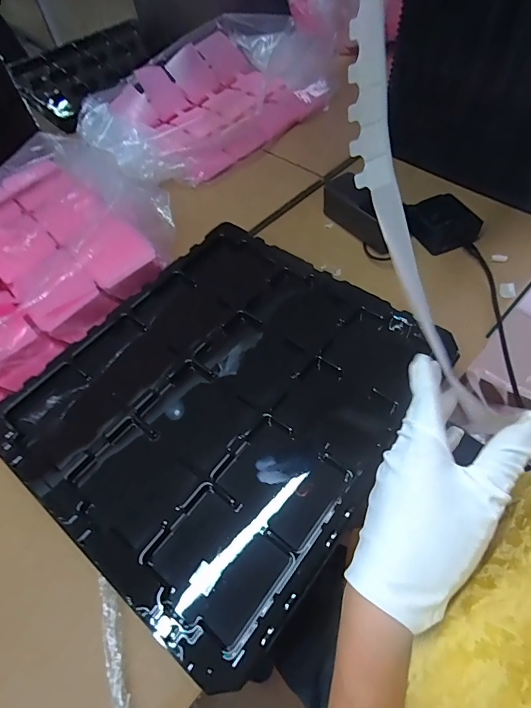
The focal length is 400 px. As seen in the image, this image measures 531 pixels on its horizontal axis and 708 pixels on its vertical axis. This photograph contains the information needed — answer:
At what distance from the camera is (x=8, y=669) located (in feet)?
1.833

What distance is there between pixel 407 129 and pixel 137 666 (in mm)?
944

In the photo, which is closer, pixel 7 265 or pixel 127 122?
pixel 7 265

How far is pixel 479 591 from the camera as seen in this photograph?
0.222m

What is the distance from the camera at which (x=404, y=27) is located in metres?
0.588

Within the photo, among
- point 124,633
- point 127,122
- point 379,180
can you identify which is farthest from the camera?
point 127,122

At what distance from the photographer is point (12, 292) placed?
485 millimetres

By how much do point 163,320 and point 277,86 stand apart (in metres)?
0.568

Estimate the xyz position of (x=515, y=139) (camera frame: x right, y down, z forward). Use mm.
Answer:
(450, -386, 712)

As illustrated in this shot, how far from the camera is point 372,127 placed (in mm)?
258

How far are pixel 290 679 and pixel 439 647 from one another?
332 mm

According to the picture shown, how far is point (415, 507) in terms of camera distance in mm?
234

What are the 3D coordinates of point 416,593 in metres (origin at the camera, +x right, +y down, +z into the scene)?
(0.083, 0.132, 0.214)

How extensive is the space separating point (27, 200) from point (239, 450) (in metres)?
0.483

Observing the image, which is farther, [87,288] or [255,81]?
[255,81]

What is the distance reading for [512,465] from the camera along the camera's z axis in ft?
0.750

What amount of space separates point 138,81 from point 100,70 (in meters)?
0.239

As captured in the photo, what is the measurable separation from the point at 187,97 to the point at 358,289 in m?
0.624

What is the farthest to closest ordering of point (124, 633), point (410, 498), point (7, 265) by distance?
point (7, 265) → point (124, 633) → point (410, 498)

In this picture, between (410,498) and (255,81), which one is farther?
(255,81)

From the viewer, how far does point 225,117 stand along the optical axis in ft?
2.505

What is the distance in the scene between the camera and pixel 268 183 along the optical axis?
70.7cm

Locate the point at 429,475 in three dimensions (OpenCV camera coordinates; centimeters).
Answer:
(10.0, 7.4, 23.9)
